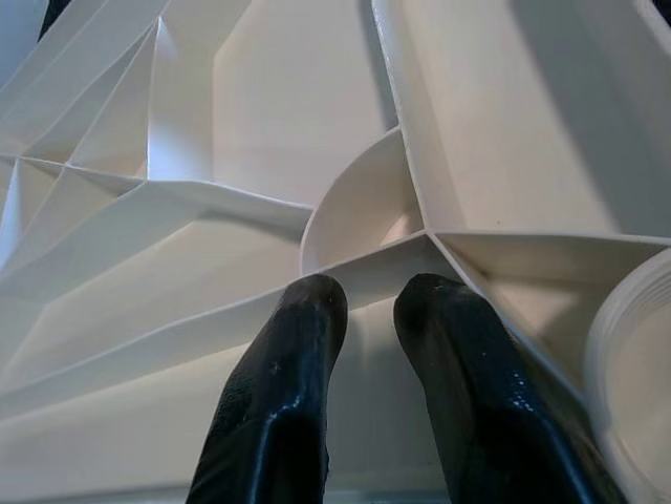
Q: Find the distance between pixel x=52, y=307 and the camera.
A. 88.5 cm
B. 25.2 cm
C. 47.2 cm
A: B. 25.2 cm
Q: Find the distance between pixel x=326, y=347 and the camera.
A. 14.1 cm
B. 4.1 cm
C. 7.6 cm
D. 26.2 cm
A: C. 7.6 cm
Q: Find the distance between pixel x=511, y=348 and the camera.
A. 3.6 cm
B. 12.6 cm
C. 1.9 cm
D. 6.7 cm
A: D. 6.7 cm
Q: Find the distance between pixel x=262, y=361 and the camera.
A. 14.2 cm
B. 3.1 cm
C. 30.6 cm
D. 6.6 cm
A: D. 6.6 cm
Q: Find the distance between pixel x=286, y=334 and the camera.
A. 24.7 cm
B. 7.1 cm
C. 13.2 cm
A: B. 7.1 cm
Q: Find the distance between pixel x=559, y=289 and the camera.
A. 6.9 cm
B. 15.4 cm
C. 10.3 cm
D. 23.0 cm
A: C. 10.3 cm
